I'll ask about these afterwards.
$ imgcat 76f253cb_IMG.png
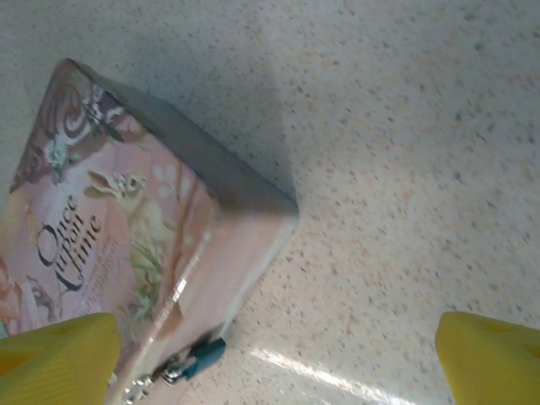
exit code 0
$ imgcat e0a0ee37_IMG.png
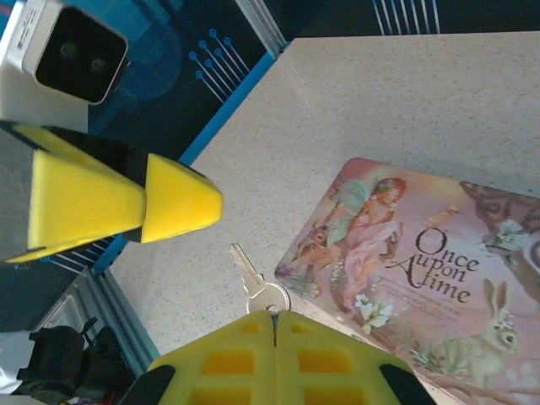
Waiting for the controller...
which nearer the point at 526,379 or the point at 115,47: The point at 115,47.
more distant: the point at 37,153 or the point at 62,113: The point at 62,113.
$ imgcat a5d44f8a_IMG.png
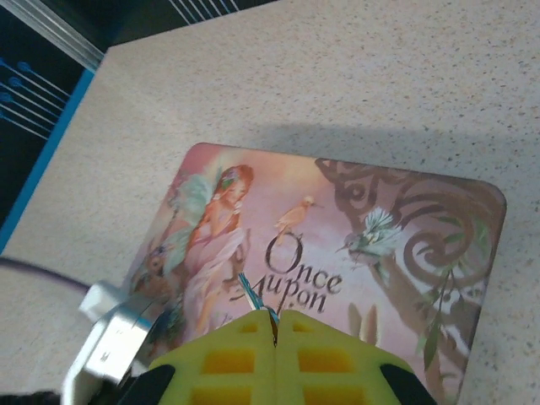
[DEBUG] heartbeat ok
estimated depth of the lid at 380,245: 18.1 cm.
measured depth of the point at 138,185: 46.5 cm.
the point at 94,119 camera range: 61.8 cm.
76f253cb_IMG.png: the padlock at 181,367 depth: 20.0 cm.
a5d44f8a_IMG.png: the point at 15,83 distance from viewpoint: 65.3 cm.
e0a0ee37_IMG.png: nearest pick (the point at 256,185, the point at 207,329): The point at 207,329.
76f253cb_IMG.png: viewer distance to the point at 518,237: 15.8 cm.
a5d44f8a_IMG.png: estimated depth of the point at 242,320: 8.3 cm.
